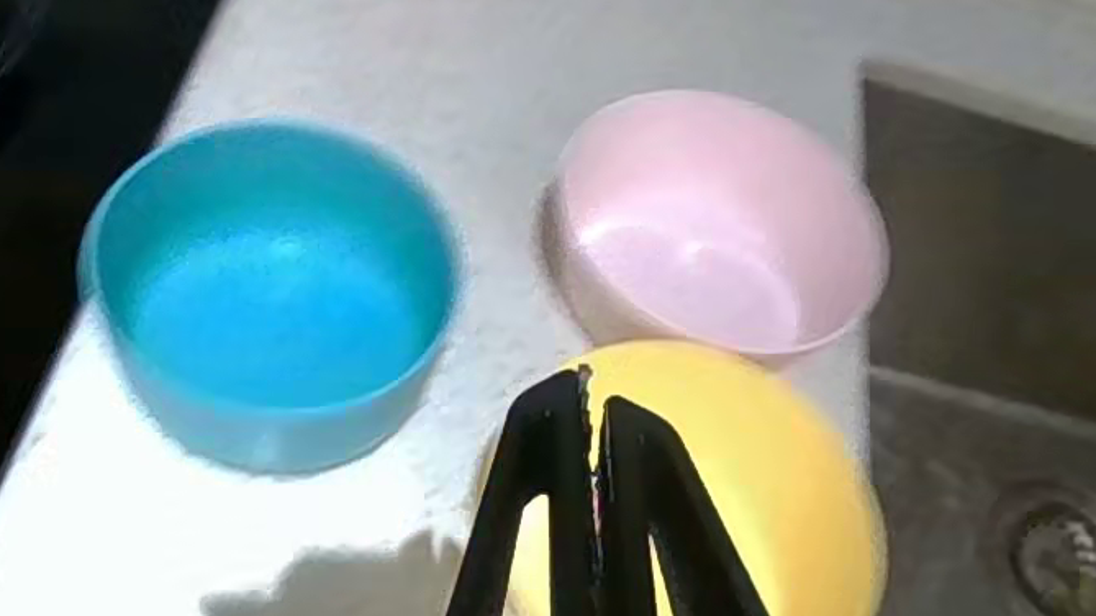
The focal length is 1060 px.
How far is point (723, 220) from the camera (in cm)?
42.0
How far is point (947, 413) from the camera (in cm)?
67.4
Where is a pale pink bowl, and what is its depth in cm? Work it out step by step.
Location: (720, 226)
Edge pixels: (558, 205), (885, 244)
Size in the image = √((885 - 558)² + (244 - 205)²) = 329 px
Actual size ≈ 11.9 cm
Distance from the camera = focal length · actual size / size in the image = 1060 · 11.9 / 329 = 38.3 cm
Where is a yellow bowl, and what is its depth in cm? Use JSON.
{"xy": [772, 456], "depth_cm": 33.7}
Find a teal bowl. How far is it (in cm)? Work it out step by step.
Location: (269, 271)
Edge pixels: (200, 131), (365, 451)
Size in the image = √((365 - 200)² + (451 - 131)²) = 360 px
Actual size ≈ 11.4 cm
Distance from the camera = focal length · actual size / size in the image = 1060 · 11.4 / 360 = 33.6 cm
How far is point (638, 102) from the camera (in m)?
0.409
